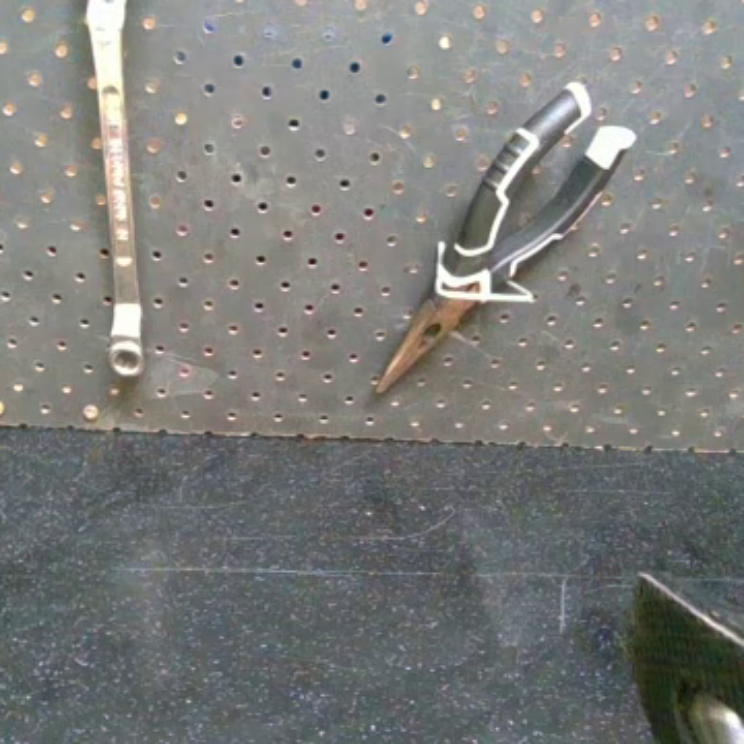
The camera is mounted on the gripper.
**Question:** Tell me how the hand must move, in its own frame, to be at the silver wrench.
Options: 3.4 inches to the left / 2.9 inches down / 9.5 inches forward | 3.4 inches to the left / 2.9 inches up / 9.5 inches forward | 3.4 inches to the right / 2.9 inches up / 9.5 inches forward | 3.4 inches to the right / 2.9 inches down / 9.5 inches forward
**Answer:** 3.4 inches to the left / 2.9 inches up / 9.5 inches forward

**Question:** If I wanted my jaws lined up with the pliers, how far would I slide sideways?
Options: 3.4 inches to the right | 3.4 inches to the left
**Answer:** 3.4 inches to the right

**Question:** How far must the jaws travel forward to reach the level of the pliers?
Options: 9.9 inches | 5.0 inches
**Answer:** 9.9 inches

